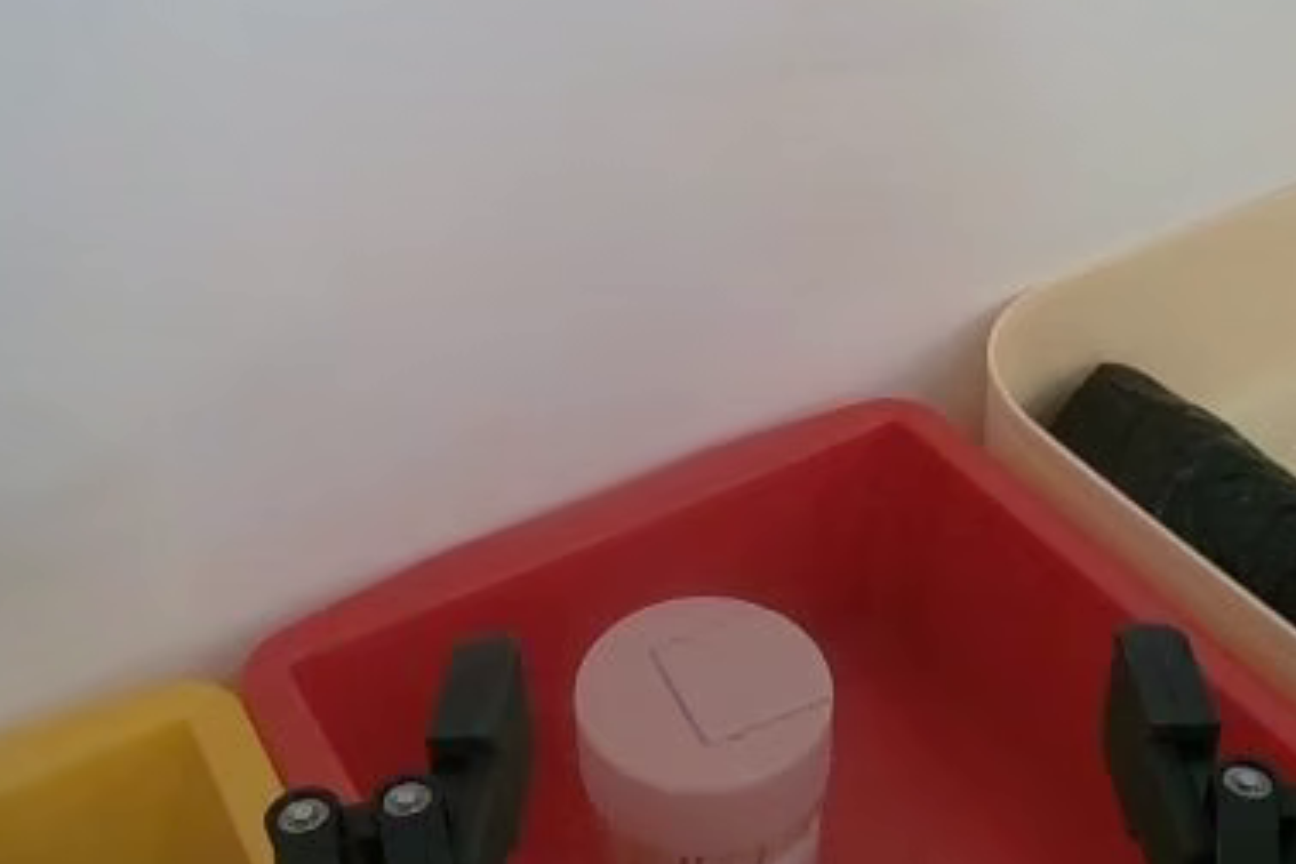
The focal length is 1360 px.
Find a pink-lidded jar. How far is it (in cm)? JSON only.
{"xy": [701, 694], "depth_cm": 25.8}
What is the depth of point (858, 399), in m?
0.374
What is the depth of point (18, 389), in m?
0.230
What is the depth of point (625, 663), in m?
0.263
